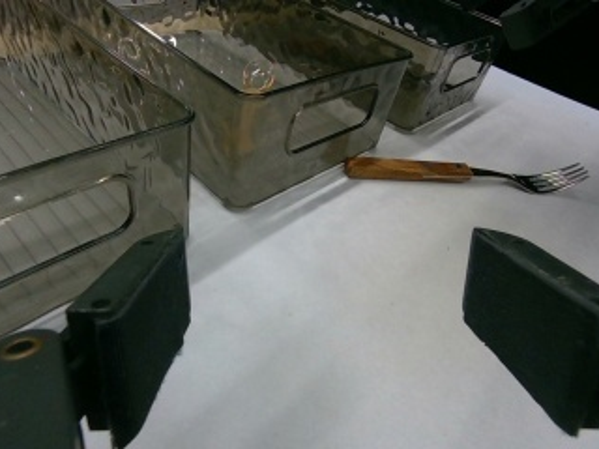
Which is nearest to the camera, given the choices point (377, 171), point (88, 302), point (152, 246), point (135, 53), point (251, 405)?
point (88, 302)

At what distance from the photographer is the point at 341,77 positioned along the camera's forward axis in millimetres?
233

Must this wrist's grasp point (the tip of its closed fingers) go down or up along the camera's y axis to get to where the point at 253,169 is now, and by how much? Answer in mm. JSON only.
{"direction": "up", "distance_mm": 38}

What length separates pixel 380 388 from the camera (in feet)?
0.59

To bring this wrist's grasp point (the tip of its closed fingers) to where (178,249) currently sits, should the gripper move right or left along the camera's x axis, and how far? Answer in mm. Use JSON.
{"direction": "left", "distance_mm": 36}

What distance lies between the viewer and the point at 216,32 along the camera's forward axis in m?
0.43

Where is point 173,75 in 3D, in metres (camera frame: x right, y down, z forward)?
(-0.071, -0.084, 0.227)

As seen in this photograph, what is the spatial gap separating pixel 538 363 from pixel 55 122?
0.30 meters

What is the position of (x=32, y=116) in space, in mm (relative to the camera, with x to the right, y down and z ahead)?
(-183, -74, 275)

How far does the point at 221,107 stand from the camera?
0.679ft

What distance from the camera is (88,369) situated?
0.212 feet

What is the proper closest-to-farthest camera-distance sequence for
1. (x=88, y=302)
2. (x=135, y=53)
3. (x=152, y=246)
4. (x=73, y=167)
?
(x=88, y=302)
(x=152, y=246)
(x=73, y=167)
(x=135, y=53)

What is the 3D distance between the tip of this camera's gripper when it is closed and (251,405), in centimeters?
8.8

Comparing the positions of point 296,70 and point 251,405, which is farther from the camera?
point 296,70

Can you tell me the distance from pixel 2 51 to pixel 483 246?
38.7 centimetres

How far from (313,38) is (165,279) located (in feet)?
1.00

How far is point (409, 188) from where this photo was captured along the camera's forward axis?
0.979 ft

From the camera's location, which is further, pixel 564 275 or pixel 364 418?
pixel 364 418

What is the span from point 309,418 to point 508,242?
0.12m

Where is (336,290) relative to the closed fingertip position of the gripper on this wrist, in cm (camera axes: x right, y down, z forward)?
(1.1, 2.8, 10.2)

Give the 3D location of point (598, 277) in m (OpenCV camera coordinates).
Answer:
(0.195, 0.035, 0.265)

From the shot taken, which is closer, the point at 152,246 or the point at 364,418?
the point at 152,246

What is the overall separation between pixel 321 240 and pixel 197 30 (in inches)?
12.50

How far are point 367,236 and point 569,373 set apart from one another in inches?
7.18

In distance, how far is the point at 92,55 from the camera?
217 millimetres

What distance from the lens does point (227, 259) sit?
0.716 ft

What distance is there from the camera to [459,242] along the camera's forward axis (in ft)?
0.87
